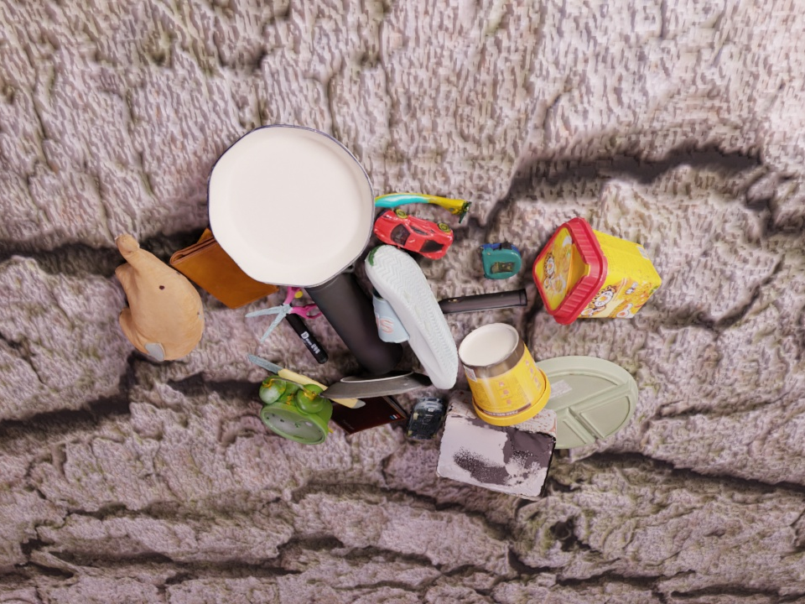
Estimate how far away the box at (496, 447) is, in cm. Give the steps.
Opposite edges: (441, 434), (551, 459)
True span across the view ≈ 18.5 cm
Apparent span = √((551 - 441)² + (459 - 434)²) = 113 px
Focal length ≈ 770 px
Distance from the camera = focal length × true span / apparent span = 770 × 18.5 / 113 = 126.1 cm
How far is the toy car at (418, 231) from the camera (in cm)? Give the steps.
Opposite edges: (375, 221), (450, 245)
True span across the view ≈ 10.5 cm
Apparent span = √((450 - 375)² + (245 - 221)²) = 79 px
Distance from the camera = focal length × true span / apparent span = 770 × 10.5 / 79 = 102.3 cm
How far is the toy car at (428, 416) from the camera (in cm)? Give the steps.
Opposite edges: (426, 397), (426, 439)
True span across the view ≈ 7.2 cm
Apparent span = 439 - 397 = 42 px
Distance from the camera = focal length × true span / apparent span = 770 × 7.2 / 42 = 132.0 cm
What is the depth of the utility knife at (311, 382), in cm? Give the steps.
Opposite edges: (247, 356), (361, 407)
True span across the view ≈ 20.2 cm
Apparent span = √((361 - 247)² + (407 - 356)²) = 125 px
Distance from the camera = focal length × true span / apparent span = 770 × 20.2 / 125 = 124.4 cm
